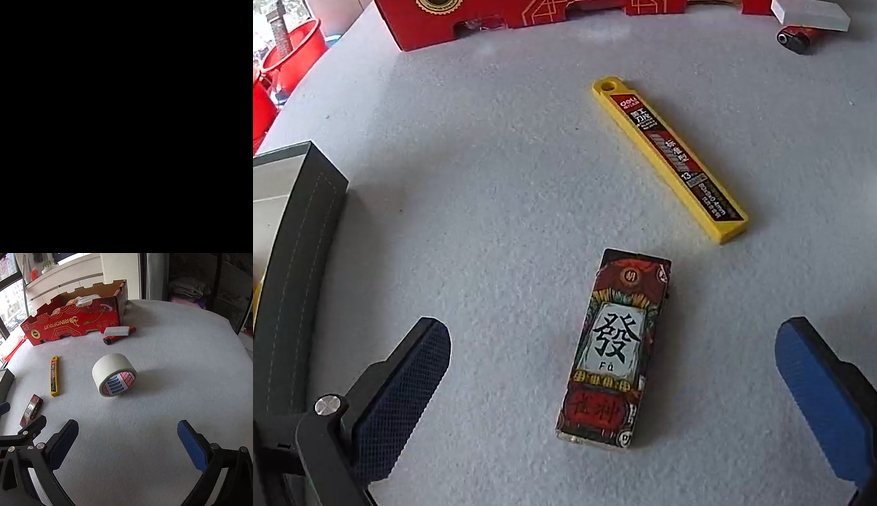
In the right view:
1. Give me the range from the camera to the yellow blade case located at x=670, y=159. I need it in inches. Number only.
5.9
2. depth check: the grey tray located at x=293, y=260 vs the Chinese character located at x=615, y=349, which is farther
grey tray
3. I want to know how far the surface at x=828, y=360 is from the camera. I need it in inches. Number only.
3.0
